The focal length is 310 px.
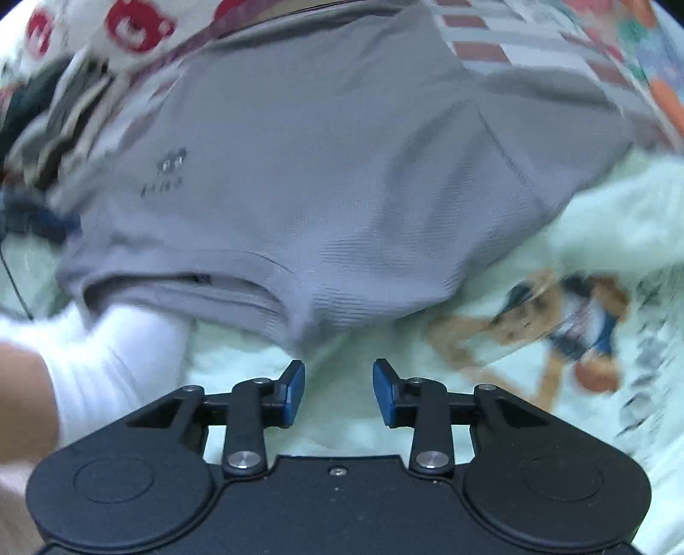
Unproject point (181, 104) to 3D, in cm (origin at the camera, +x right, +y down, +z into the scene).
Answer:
(-26.6, -32.6, 42.2)

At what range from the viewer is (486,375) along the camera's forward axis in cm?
16.2

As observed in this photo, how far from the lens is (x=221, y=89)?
0.397 metres

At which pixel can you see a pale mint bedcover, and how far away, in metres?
(577, 222), 0.147 metres

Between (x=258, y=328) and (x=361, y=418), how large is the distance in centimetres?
8.2

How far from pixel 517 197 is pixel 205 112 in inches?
16.34

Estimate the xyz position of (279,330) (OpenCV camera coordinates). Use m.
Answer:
(-0.034, 0.020, 0.183)

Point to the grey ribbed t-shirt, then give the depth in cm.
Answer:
(324, 179), 21.8 cm

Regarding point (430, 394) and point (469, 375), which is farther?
point (469, 375)

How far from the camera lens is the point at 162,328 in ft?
0.692

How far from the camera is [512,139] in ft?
0.612

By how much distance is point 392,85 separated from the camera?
27.9 cm

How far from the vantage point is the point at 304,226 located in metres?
0.201

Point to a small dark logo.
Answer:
(171, 164)

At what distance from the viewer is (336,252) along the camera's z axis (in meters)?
0.179

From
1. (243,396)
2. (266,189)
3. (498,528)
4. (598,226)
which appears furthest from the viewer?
(266,189)

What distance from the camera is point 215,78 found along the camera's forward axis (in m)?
0.431

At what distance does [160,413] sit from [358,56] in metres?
0.434

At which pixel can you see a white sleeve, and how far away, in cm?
(114, 354), 18.7 cm

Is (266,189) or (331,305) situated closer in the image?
(331,305)

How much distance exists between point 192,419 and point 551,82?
16.46 inches
